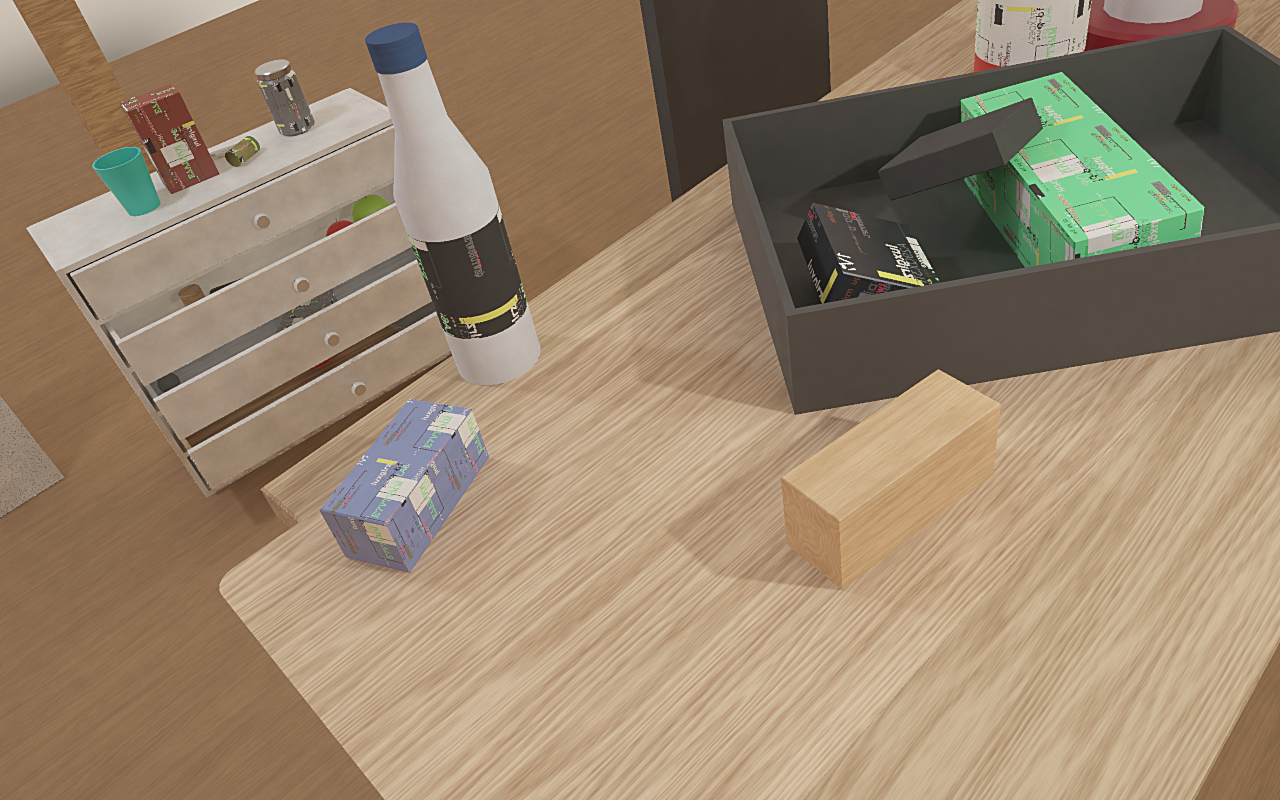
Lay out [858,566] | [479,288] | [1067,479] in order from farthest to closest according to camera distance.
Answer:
[479,288] > [1067,479] > [858,566]

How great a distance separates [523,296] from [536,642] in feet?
0.813

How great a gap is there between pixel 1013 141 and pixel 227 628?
5.075 ft

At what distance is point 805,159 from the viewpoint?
0.758 meters

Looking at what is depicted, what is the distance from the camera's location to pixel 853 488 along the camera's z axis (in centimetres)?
46.6

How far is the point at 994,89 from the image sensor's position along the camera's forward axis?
28.82 inches

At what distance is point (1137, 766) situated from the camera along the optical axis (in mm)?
397

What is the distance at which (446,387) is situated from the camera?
66.6 centimetres

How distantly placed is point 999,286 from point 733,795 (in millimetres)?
308

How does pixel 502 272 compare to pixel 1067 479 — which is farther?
pixel 502 272

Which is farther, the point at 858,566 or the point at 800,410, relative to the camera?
the point at 800,410

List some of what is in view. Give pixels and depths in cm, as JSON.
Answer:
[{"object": "block", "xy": [889, 476], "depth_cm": 46.8}]

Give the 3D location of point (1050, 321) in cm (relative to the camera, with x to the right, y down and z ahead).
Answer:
(23.6, -4.5, 55.6)

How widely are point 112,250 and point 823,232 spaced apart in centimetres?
144.9

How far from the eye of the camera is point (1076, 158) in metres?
0.615

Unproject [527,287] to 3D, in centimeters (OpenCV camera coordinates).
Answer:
(-27.5, -27.5, 235.7)

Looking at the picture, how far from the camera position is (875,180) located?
77.3cm

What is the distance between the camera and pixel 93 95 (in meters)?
2.873
